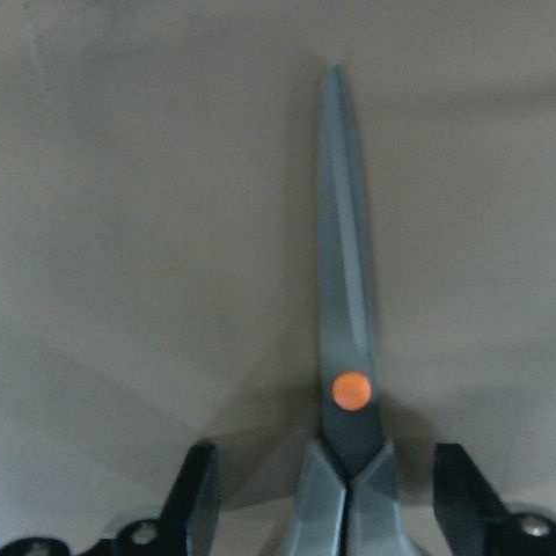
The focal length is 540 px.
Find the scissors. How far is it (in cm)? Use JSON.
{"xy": [348, 510], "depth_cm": 14.4}
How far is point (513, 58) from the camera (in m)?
0.136
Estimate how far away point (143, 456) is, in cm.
14.6
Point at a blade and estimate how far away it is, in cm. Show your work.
Position in the image: (353, 434)
Edge pixels: (325, 77), (355, 473)
Apparent size = √((355 − 325)² + (473 − 77)²) = 397 px
Actual size ≈ 10.3 cm
Distance from the camera = focal length × actual size ÷ apparent size = 540 × 10.3 ÷ 397 = 14.0 cm
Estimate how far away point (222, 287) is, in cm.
14.1
